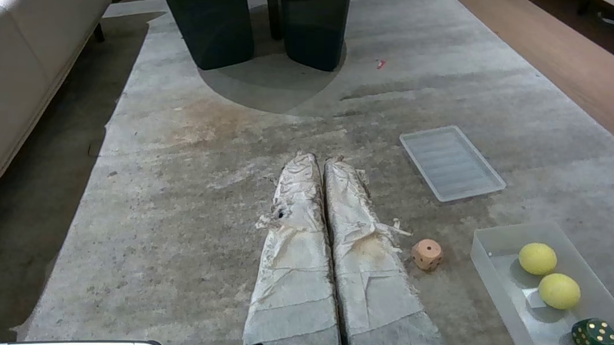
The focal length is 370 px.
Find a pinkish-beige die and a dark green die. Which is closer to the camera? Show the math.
Pinkish-beige die: at (427, 254), depth ≈ 79.0 cm
Dark green die: at (595, 334), depth ≈ 64.7 cm
Compare the depths: 64.7 < 79.0
Answer: dark green die
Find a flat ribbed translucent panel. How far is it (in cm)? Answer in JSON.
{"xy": [452, 162], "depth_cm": 103.5}
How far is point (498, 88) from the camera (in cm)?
126.8
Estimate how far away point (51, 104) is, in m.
1.428
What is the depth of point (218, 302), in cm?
80.8
